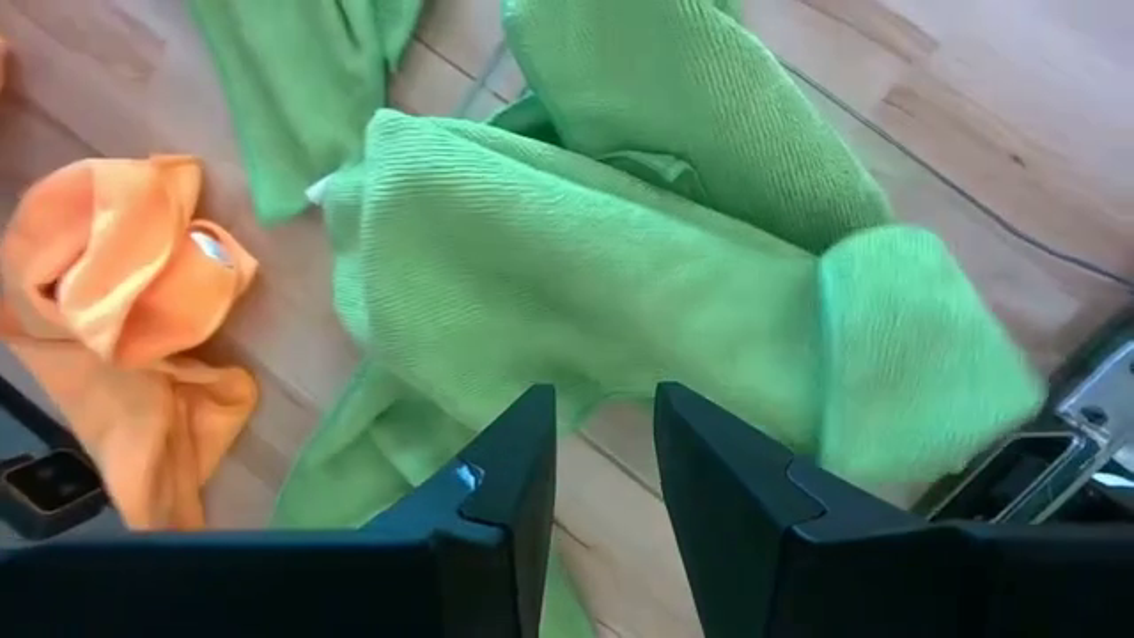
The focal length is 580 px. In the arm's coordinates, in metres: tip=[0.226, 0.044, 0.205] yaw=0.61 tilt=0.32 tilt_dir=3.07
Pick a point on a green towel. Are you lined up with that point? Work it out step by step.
Green towel: pixel (624, 240)
Going straight down, the gripper lands at: (664, 323)
Gap right in the image ≈ -0.015 m
Gap up in the image ≈ 0.030 m
Image right, in the arm's axes = (cos(yaw), sin(yaw)) = (cos(0.61), sin(0.61)) = (0.820, 0.573)
Image up, in the arm's axes = (-sin(yaw), cos(yaw)) = (-0.573, 0.820)
Move = gap right × image right + gap up × image up = -0.015 × (0.820, 0.573) + 0.030 × (-0.573, 0.820) = (-0.029, 0.016) m
Goal = tip + move = (0.226, 0.044) + (-0.029, 0.016) = (0.197, 0.060) m
Length of the move = √((-0.029)² + 0.016²) = 0.033 m
Lined up (within 0.02 m)? 0.033 ≥ 0.02, so no
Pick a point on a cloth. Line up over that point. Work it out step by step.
Cloth: pixel (128, 275)
Going straight down, the gripper lands at: (664, 323)
Gap right in the image ≈ -0.311 m
Gap up in the image ≈ 0.006 m
Image right, in the arm's axes = (cos(yaw), sin(yaw)) = (cos(0.61), sin(0.61)) = (0.820, 0.573)
Image up, in the arm's axes = (-sin(yaw), cos(yaw)) = (-0.573, 0.820)
Move = gap right × image right + gap up × image up = -0.311 × (0.820, 0.573) + 0.006 × (-0.573, 0.820) = (-0.258, -0.173) m
Goal = tip + move = (0.226, 0.044) + (-0.258, -0.173) = (-0.032, -0.129) m
Length of the move = √((-0.258)² + (-0.173)²) = 0.311 m
Lined up to begin with (within 0.02 m)? 0.311 ≥ 0.02, so no
